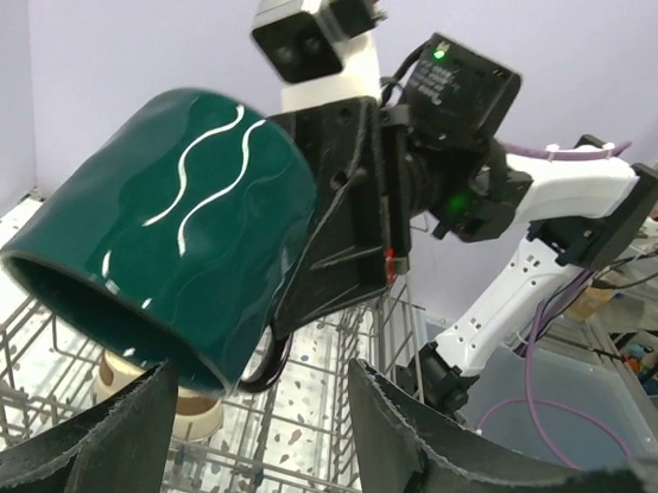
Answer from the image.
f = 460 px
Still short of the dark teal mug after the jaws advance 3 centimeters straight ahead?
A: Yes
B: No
B
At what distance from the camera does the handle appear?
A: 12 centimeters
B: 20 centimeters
B
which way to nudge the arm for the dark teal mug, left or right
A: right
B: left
B
